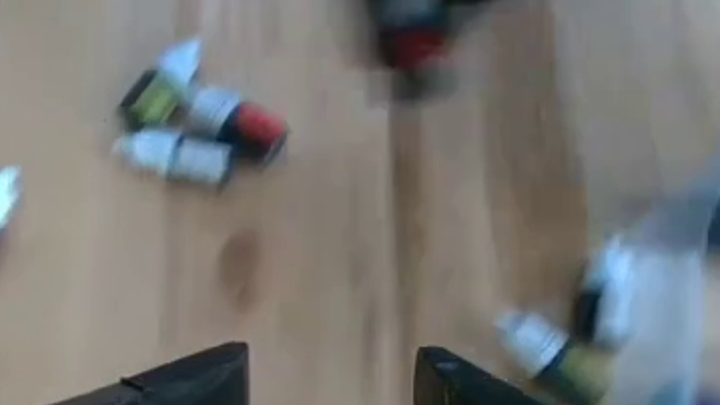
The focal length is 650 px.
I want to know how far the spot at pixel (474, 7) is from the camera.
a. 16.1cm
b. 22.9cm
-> b
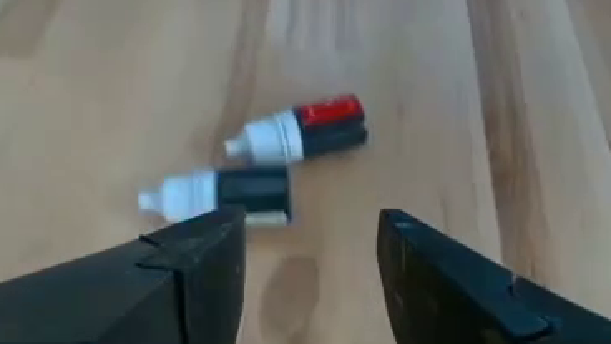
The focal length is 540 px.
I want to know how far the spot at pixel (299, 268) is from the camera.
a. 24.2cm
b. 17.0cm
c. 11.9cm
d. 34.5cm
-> b
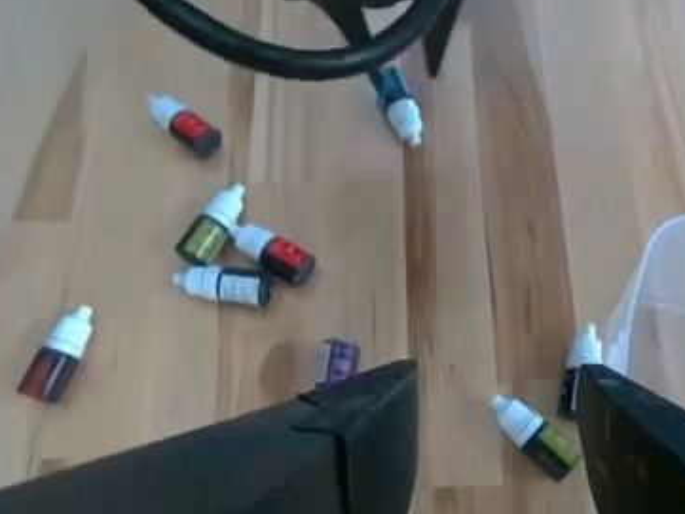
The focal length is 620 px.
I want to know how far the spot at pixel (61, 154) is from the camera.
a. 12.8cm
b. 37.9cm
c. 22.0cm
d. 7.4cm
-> b
